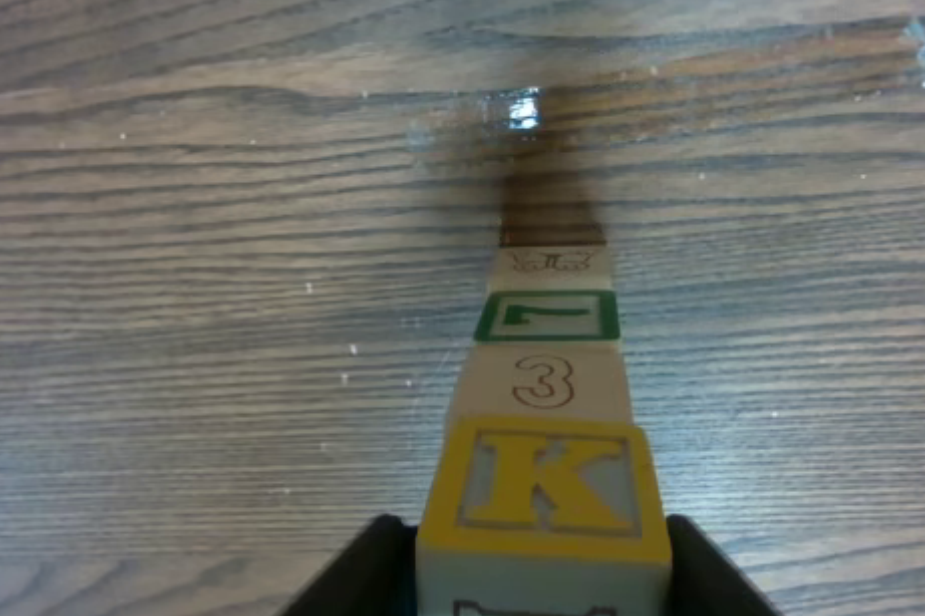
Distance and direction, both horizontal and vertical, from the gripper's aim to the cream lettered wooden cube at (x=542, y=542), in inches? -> Right: 0.2 inches, up: 0.6 inches
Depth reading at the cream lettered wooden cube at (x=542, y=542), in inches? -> 3.0 inches
